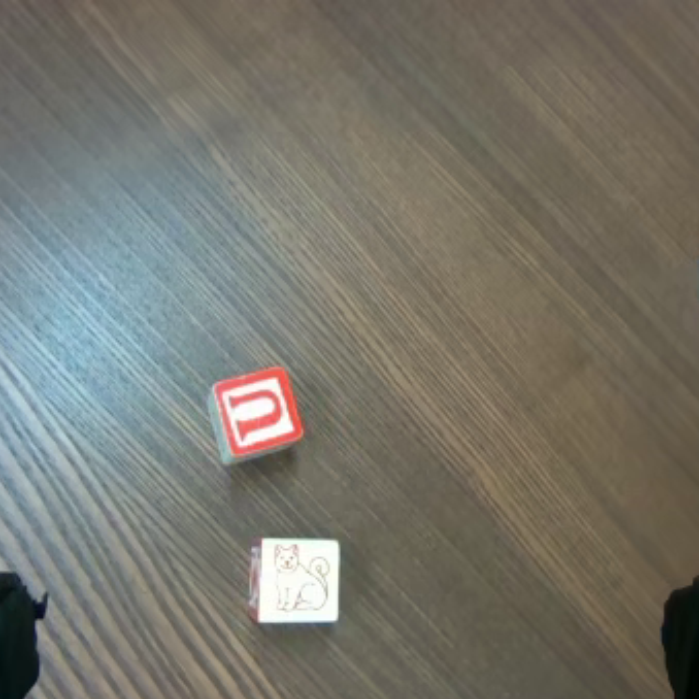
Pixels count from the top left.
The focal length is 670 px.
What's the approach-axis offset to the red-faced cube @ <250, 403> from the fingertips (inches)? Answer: About 6.3 in.
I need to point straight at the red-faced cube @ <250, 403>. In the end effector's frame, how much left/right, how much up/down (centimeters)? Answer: To line the gripper up with the red-faced cube @ <250, 403> in its own frame, it should move 4.4 cm to the left and 5.3 cm down.
